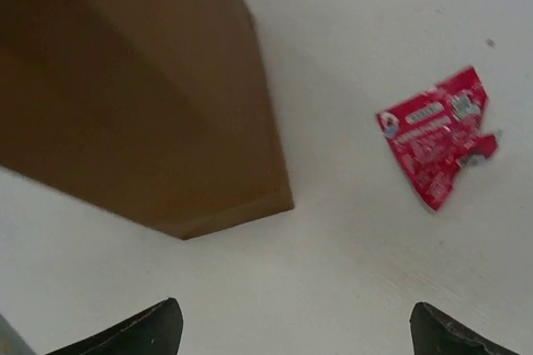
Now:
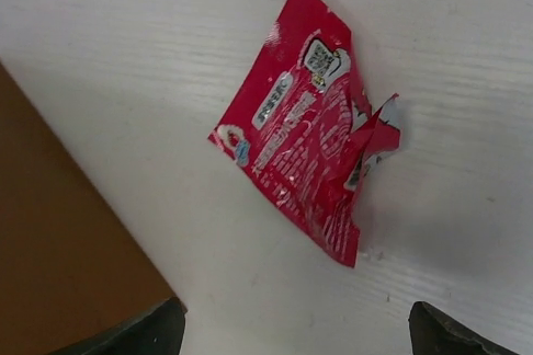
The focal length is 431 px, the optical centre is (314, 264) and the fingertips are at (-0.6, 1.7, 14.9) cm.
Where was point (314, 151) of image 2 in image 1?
[439, 144]
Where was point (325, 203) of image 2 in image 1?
[438, 169]
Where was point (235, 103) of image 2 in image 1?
[399, 105]
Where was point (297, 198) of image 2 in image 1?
[416, 165]
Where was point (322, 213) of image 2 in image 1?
[434, 173]
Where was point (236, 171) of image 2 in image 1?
[382, 138]
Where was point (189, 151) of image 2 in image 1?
[356, 117]
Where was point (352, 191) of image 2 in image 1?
[459, 166]
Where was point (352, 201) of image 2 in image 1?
[456, 172]
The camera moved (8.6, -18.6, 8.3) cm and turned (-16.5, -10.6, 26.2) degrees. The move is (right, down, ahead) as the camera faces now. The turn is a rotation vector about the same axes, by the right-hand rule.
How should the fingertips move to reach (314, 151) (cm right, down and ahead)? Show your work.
Same point in image 1: (439, 144)
Lens distortion: small
Without the rotation = (439, 144) rotated by (16.5, 10.6, -26.2) degrees = (441, -93)
Shift in y = -93 - 151 = -244 px
Pixels from centre = -93 - 264 = -357 px
Depth = (focal length · move down - pixels from centre · move ahead) / shift = (431 · (-18.6) - (-357) · 8.3) / (-244) = (-8016.6 - (-2963.1)) / (-244) = -5053.5 / (-244) = 20.7 cm
Right of the camera = (x - centre x) · depth / focal length = (314 - 314) · 20.7 / 431 = 0.0 cm
Down from the camera = (y - centre y) · depth / focal length = (151 - 264) · 20.7 / 431 = -5.4 cm
Offset = (right, down, depth) - fingertips = (0.0, -5.4, 20.7) - (-0.6, 1.7, 14.9) = (0.6, -7.1, 5.8) cm
Is that point where the fingertips would close? no
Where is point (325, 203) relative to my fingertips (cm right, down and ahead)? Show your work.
Same point in image 1: (438, 169)
Lens distortion: small
Without the rotation = (438, 169) rotated by (16.5, 10.6, -26.2) degrees = (452, -61)
Shift in y = -61 - 203 = -264 px
Pixels from centre = -61 - 264 = -325 px
Depth = (focal length · move down - pixels from centre · move ahead) / shift = (431 · (-18.6) - (-325) · 8.3) / (-264) = (-8016.6 - (-2697.5)) / (-264) = -5319.1 / (-264) = 20.1 cm
Right of the camera = (x - centre x) · depth / focal length = (325 - 314) · 20.1 / 431 = 0.5 cm
Down from the camera = (y - centre y) · depth / focal length = (203 - 264) · 20.1 / 431 = -2.8 cm
Offset = (right, down, depth) - fingertips = (0.5, -2.8, 20.1) - (-0.6, 1.7, 14.9) = (1.1, -4.5, 5.2) cm
Is that point where the fingertips would close? no
